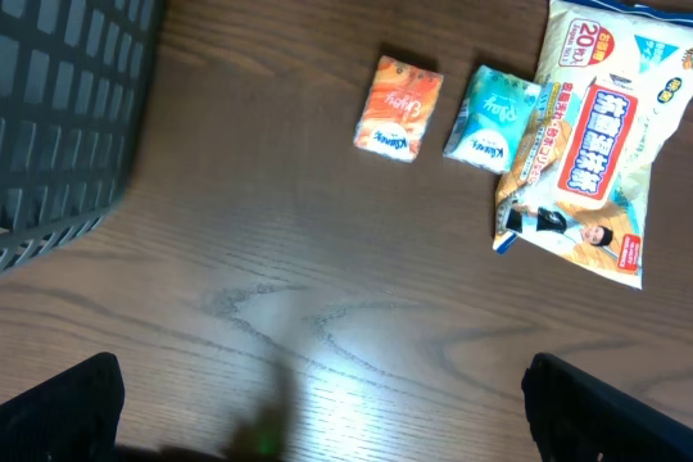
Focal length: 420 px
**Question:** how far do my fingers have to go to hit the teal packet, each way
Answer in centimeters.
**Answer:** 14.3cm right / 2.4cm up / 26.8cm forward

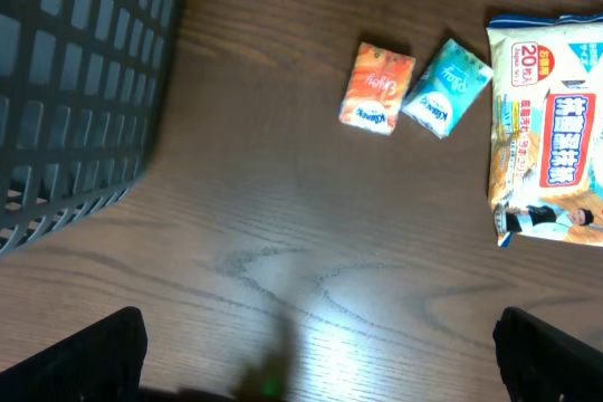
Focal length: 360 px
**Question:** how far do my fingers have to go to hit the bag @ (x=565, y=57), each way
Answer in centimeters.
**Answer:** 21.7cm right / 4.7cm up / 26.7cm forward

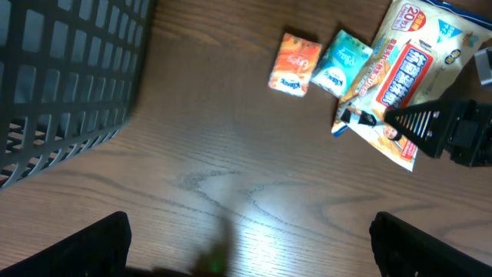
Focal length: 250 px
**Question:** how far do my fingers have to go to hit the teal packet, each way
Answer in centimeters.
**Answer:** 13.0cm right / 2.8cm up / 27.0cm forward

